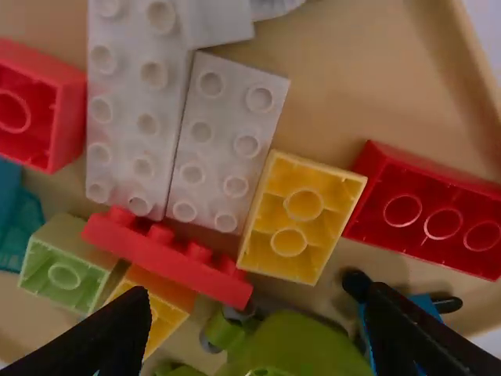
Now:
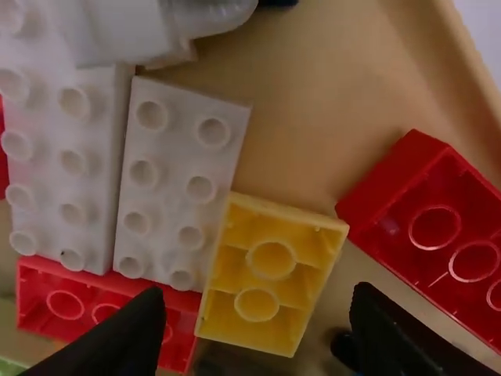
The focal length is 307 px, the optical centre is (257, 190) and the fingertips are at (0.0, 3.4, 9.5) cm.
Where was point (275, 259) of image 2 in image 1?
[305, 206]
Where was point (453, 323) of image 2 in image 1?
[444, 270]
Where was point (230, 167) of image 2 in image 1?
[271, 129]
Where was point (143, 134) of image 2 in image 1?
[204, 100]
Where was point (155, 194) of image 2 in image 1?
[210, 150]
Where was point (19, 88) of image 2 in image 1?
[109, 61]
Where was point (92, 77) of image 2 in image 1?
[168, 53]
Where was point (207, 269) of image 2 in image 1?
[251, 212]
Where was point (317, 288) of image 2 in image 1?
[338, 229]
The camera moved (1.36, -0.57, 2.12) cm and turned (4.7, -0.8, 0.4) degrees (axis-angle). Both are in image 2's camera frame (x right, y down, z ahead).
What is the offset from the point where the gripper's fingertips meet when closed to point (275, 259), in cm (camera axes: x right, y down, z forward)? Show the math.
In image 1: (305, 206)
Lens distortion: small
Without the rotation = (305, 206) rotated by (-4.7, 0.8, -0.4) degrees = (310, 231)
Shift in x = 310 - 275 = 35 px
Pixels from centre = 310 - 257 = 53 px
Depth = (focal length * move right - pixels from centre * move ahead) / shift = (307 * 1.36 - 53 * 2.12) / 35 = (417.52 - 112.36) / 35 = 305.16 / 35 = 8.7 cm
Right of the camera = (x - centre x) * depth / focal length = (275 - 257) * 8.7 / 307 = 0.5 cm
Down from the camera = (y - centre y) * depth / focal length = (259 - 190) * 8.7 / 307 = 2.0 cm
From the fingertips = (right, down, depth) - fingertips = (0.5, 2.0, 8.7) - (0.0, 3.4, 9.5) = (0.5, -1.4, -0.8) cm
If I closed now, would that point be between the fingertips? maybe
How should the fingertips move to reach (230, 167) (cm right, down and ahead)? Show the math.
In image 1: (271, 129)
Lens distortion: small
Without the rotation = (271, 129) rotated by (-4.7, 0.8, -0.4) degrees = (275, 155)
Shift in x = 275 - 230 = 45 px
Pixels from centre = 275 - 257 = 18 px
Depth = (focal length * move right - pixels from centre * move ahead) / shift = (307 * 1.36 - 18 * 2.12) / 45 = (417.52 - 38.16) / 45 = 379.36 / 45 = 8.4 cm
Right of the camera = (x - centre x) * depth / focal length = (230 - 257) * 8.4 / 307 = -0.7 cm
Down from the camera = (y - centre y) * depth / focal length = (167 - 190) * 8.4 / 307 = -0.6 cm
From the fingertips = (right, down, depth) - fingertips = (-0.7, -0.6, 8.4) - (0.0, 3.4, 9.5) = (-0.7, -4.0, -1.1) cm
If I closed now, would that point be between the fingertips? no
